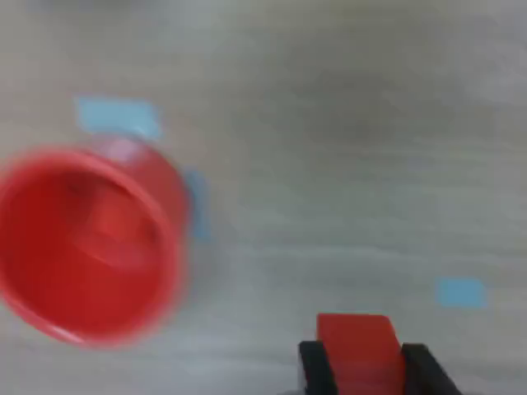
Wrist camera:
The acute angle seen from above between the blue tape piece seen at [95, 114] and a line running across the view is 6°.
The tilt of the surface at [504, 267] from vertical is 90°.
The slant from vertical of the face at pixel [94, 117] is 90°.
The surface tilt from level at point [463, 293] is 0°.
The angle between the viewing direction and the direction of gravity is 19°.
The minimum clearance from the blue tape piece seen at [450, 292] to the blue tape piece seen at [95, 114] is 18.6 cm.
